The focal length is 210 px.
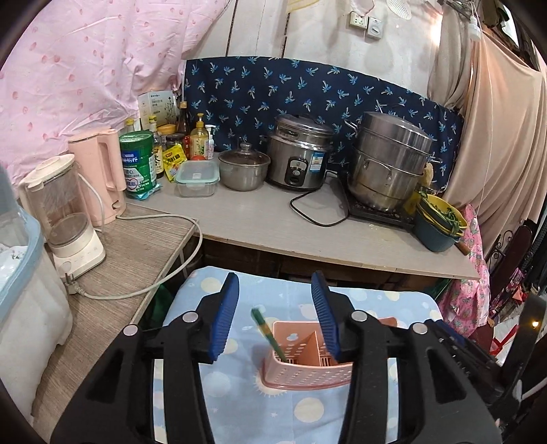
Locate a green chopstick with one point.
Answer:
(268, 333)

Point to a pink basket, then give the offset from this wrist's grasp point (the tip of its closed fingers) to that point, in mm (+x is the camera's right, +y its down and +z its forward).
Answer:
(308, 374), offset (45, 165, 88)

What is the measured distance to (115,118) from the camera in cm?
50.7

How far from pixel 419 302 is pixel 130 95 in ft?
3.946

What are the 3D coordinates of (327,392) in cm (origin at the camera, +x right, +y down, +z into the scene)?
(9.3, 29.8, 26.6)

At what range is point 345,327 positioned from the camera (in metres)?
0.072

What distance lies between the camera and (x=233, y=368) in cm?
29.3

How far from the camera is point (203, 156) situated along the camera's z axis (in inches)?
32.34

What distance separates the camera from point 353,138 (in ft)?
2.945

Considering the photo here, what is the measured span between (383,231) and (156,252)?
690 mm

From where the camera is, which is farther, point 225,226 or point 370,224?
point 370,224

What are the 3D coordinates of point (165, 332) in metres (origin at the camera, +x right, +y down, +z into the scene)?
(-0.042, 0.043, 0.065)

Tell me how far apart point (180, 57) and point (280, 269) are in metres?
0.984

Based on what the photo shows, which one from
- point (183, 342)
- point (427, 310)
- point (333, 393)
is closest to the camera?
point (183, 342)

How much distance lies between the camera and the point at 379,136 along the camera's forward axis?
1.844 feet

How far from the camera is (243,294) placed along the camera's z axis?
43.3 centimetres

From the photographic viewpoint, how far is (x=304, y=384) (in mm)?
256

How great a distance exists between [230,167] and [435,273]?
30.38 inches

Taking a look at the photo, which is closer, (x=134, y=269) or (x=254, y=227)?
(x=134, y=269)
